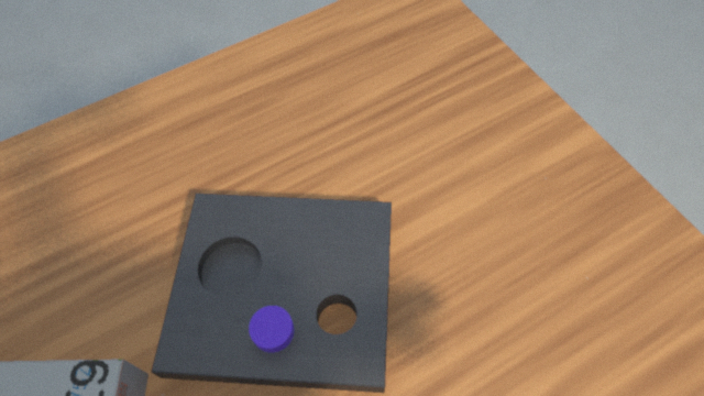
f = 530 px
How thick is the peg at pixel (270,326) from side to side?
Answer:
Roughly 16 mm
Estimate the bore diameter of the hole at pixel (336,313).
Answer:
Roughly 16 mm
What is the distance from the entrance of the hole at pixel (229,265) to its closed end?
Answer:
Roughly 6 mm
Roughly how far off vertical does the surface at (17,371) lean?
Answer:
Roughly 90 degrees
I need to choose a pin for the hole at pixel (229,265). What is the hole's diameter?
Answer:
Roughly 26 mm
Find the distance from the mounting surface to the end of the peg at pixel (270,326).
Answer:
Roughly 6 mm
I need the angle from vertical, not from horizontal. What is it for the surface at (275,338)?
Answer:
Roughly 89 degrees
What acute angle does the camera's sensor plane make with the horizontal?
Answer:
Roughly 30 degrees
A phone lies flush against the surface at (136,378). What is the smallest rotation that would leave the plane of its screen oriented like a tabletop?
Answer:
Roughly 90 degrees
